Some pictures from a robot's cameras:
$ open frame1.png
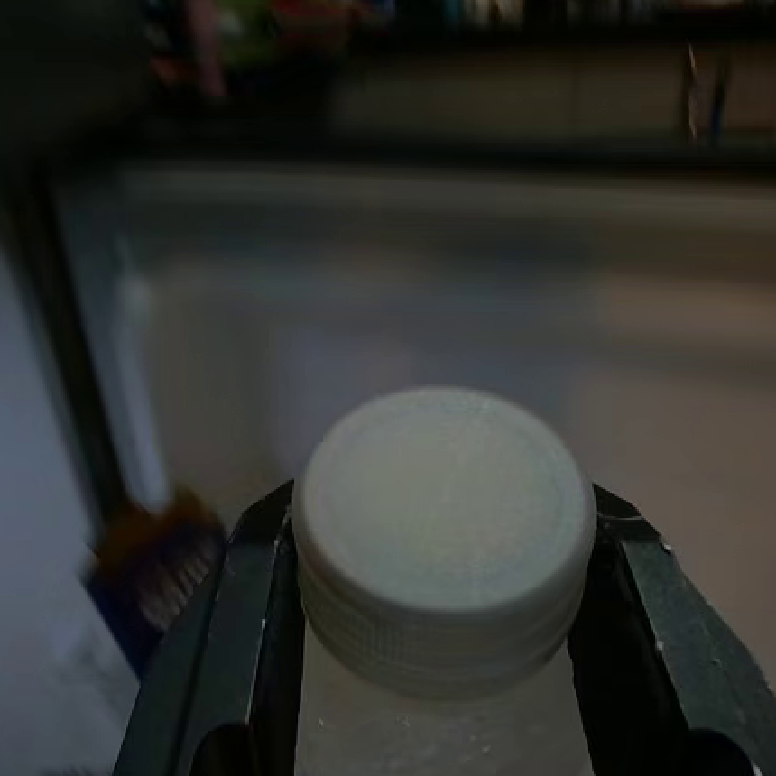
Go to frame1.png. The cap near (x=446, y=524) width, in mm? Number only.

32

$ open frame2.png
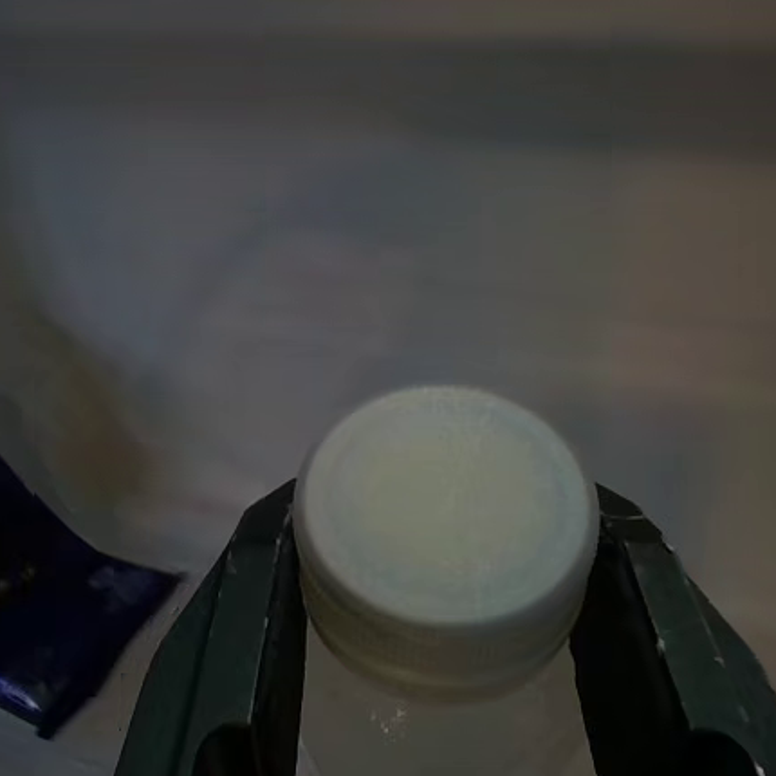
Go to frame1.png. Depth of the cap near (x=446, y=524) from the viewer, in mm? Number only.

81

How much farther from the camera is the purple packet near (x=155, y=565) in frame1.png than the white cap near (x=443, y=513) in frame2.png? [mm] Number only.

117

